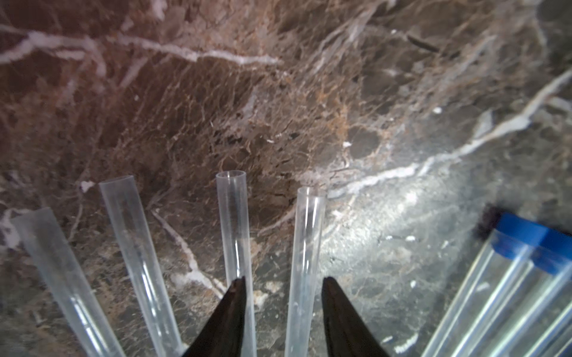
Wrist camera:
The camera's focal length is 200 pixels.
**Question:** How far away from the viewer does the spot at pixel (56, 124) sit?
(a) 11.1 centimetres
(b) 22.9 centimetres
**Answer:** a

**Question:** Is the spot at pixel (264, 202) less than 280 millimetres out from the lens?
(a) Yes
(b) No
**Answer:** a

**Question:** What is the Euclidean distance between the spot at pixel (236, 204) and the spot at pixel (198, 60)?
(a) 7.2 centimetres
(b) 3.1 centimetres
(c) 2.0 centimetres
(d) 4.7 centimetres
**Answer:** a

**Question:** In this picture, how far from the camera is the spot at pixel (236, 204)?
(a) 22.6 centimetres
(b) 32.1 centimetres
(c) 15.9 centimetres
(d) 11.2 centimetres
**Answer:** d

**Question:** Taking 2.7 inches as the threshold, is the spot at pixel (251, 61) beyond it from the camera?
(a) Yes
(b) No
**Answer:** a

